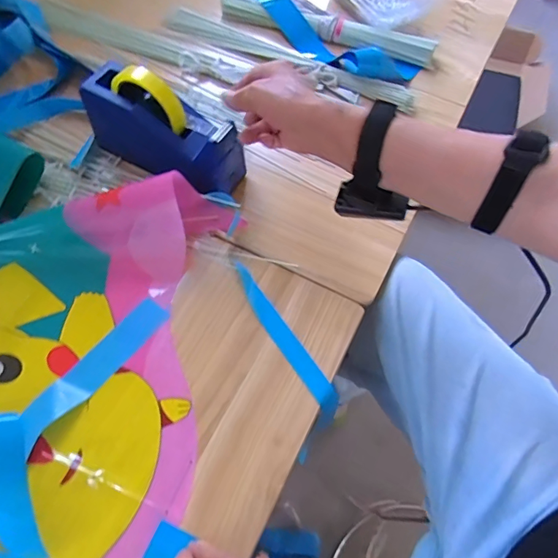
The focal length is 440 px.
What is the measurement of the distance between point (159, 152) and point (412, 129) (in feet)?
1.054

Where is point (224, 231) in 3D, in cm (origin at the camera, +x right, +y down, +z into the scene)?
(-6.9, -6.0, 56.3)

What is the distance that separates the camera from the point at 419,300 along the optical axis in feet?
1.715

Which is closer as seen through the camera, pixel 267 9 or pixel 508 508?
pixel 508 508

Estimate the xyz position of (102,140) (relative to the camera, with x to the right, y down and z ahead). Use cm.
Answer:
(-24.0, -18.6, 60.6)

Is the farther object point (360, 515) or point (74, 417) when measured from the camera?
point (360, 515)

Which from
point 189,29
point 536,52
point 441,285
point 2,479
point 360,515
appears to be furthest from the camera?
point 536,52

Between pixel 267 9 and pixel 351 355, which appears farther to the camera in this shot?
pixel 267 9

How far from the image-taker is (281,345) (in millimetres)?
499

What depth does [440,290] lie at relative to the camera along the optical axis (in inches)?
21.24

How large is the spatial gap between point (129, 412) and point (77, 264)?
0.623 feet

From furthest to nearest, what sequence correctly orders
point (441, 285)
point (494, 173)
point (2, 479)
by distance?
point (441, 285)
point (2, 479)
point (494, 173)

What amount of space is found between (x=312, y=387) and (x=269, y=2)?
641 mm

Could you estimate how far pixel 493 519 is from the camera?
0.416 meters

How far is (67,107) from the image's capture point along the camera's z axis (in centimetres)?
64.0

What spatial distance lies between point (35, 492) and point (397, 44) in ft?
2.569

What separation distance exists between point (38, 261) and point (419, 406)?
471mm

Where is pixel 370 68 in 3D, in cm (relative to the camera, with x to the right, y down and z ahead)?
(13.4, -31.0, 67.3)

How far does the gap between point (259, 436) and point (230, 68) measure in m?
0.550

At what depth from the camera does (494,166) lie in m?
0.332

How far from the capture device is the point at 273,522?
0.844 metres

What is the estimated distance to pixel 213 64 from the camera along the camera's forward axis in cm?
70.4

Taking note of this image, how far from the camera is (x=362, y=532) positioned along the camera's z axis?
0.848 meters
